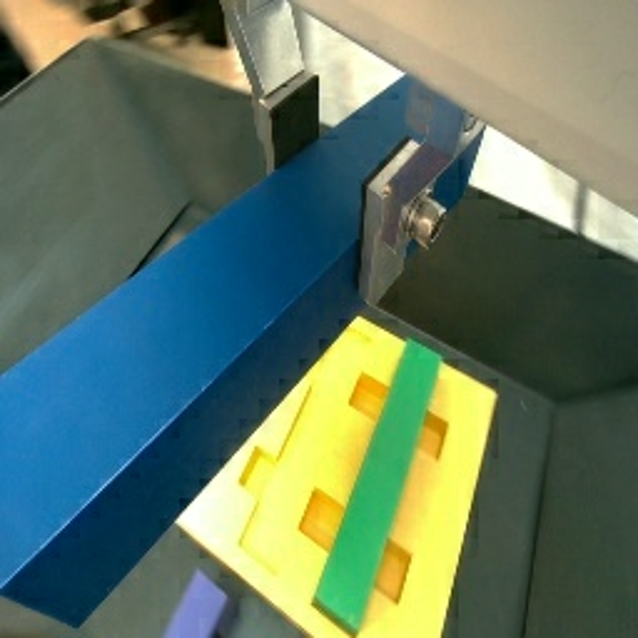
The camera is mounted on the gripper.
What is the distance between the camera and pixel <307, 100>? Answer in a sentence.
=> From the viewpoint of this photo, pixel <307, 100> is 14.8 cm away.
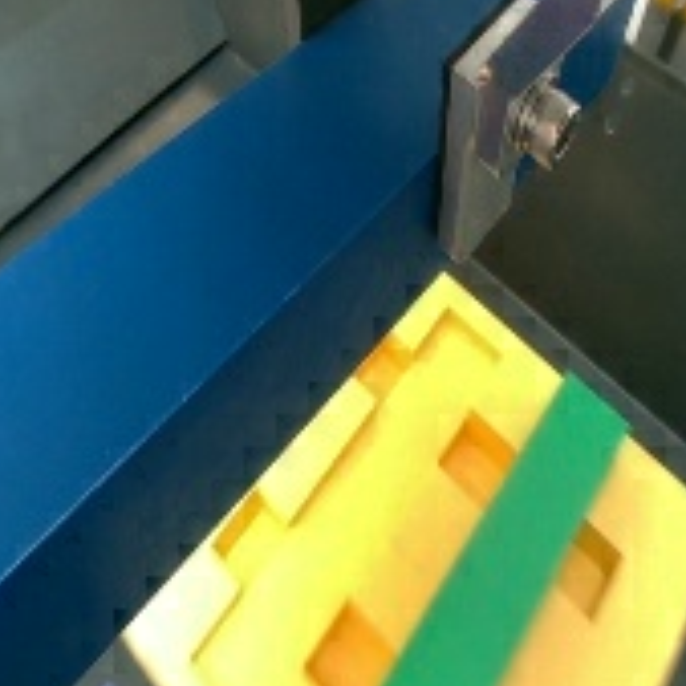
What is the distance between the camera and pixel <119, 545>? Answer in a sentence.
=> From the viewpoint of this photo, pixel <119, 545> is 10.5 cm away.
